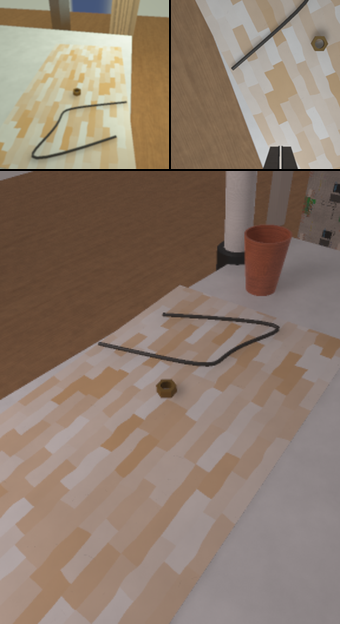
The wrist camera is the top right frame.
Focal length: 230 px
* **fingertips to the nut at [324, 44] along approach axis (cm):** 28.8
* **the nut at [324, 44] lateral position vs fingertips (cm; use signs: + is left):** -7.5
